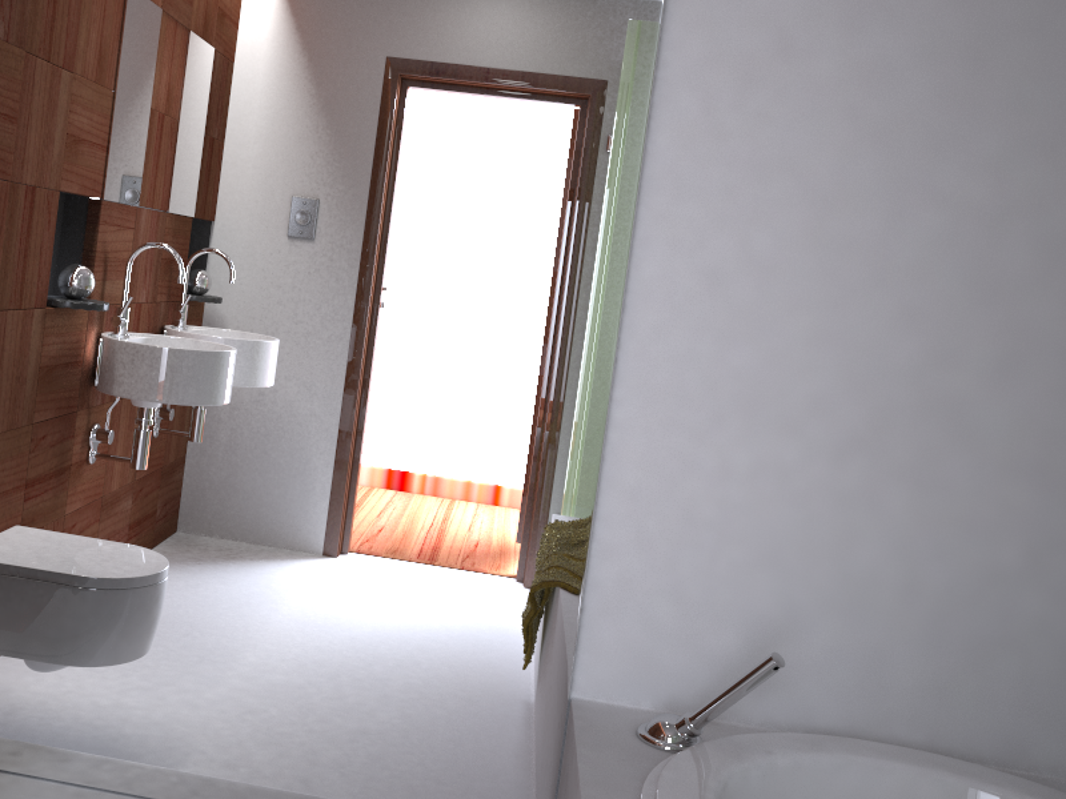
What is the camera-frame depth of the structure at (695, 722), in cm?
195.7
